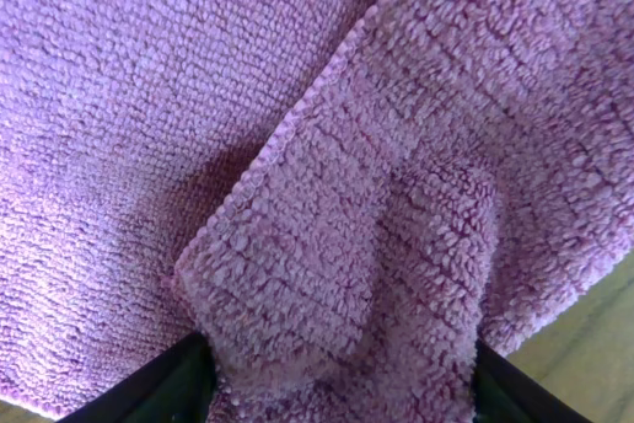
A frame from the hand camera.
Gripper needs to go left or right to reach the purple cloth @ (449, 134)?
right
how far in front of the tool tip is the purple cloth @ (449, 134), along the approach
13 mm
